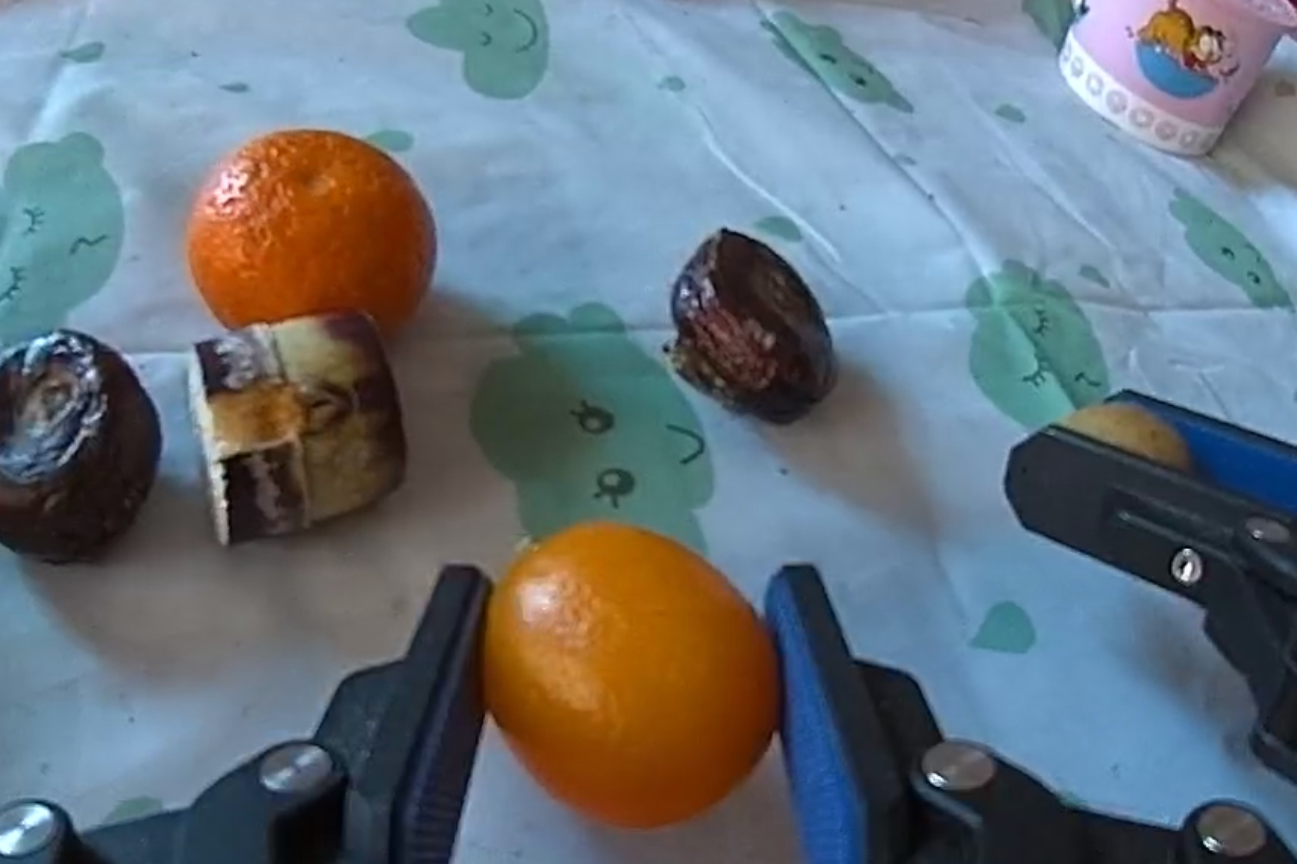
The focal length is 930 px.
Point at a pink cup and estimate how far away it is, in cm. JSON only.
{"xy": [1178, 53], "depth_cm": 32.3}
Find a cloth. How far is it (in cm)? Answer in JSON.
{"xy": [655, 50], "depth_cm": 27.9}
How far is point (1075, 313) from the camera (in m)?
0.235
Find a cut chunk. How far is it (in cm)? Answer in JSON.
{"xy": [297, 425], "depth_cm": 12.6}
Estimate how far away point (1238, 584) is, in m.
0.105
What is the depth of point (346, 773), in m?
0.076
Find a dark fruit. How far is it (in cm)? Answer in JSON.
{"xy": [52, 444], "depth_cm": 11.9}
